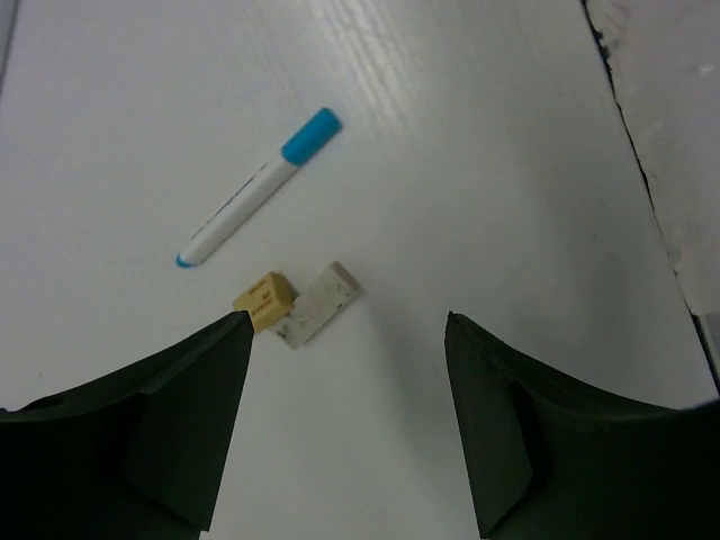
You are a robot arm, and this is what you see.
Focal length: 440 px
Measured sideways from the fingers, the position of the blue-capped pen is 4.8 cm left.
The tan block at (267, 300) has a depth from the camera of 23.4 cm.
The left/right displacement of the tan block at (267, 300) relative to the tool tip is 4.4 cm left.
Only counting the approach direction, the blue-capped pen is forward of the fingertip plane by 9.8 cm.
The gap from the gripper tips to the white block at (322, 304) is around 8.8 cm.
